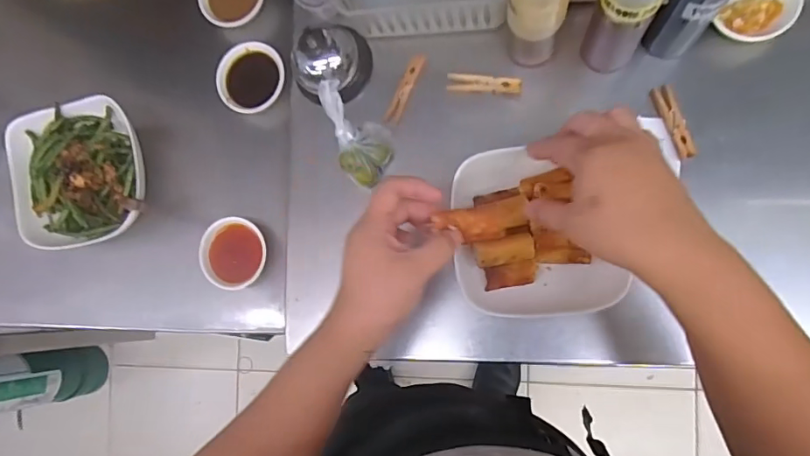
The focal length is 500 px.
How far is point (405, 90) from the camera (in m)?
0.49
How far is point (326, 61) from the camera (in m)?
0.46
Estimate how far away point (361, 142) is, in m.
0.45
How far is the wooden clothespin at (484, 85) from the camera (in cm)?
47.3
